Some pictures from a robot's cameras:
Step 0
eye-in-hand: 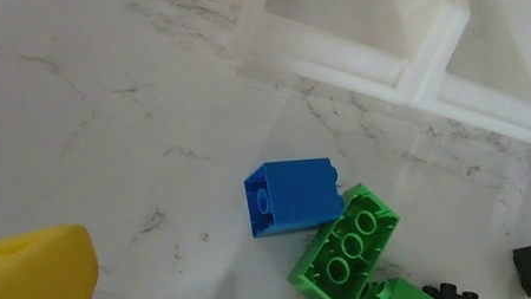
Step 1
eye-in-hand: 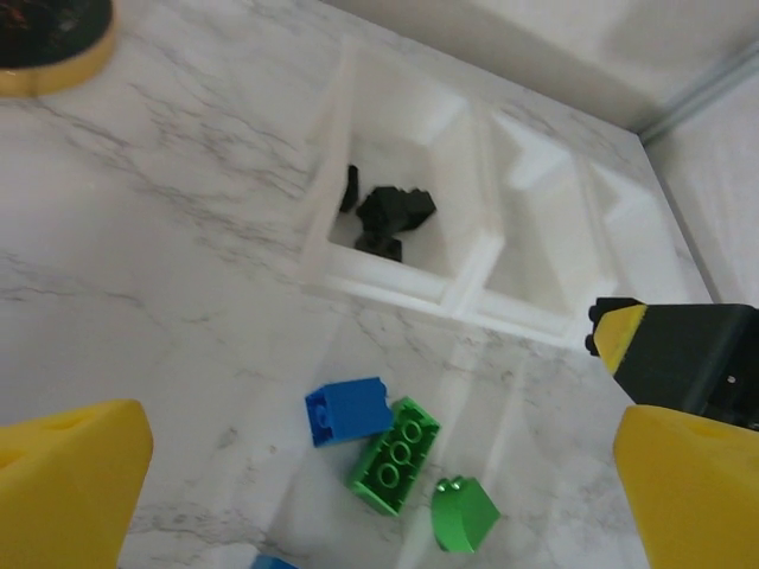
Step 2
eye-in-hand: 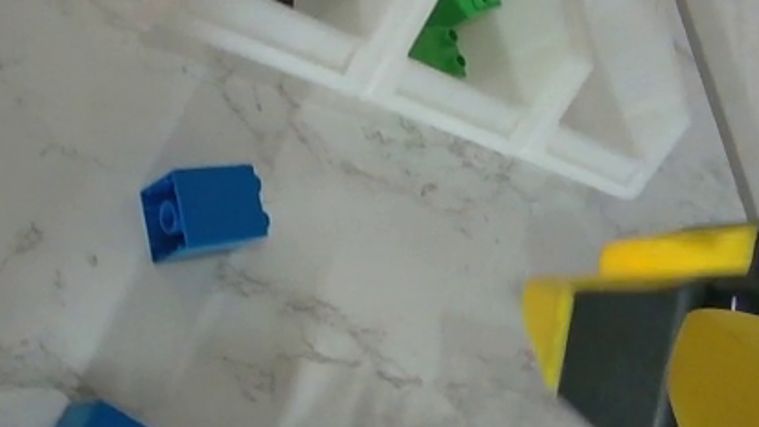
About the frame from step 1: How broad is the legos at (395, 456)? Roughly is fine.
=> approx. 36mm
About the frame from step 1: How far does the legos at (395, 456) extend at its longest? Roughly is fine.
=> approx. 66mm
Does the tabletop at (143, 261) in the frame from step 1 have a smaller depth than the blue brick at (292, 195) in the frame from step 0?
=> nope
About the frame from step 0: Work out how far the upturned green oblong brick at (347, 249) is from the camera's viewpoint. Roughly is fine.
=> approx. 253mm
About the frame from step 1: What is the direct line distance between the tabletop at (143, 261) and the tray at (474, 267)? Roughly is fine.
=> approx. 214mm
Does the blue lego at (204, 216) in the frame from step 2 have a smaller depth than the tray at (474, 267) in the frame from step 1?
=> yep
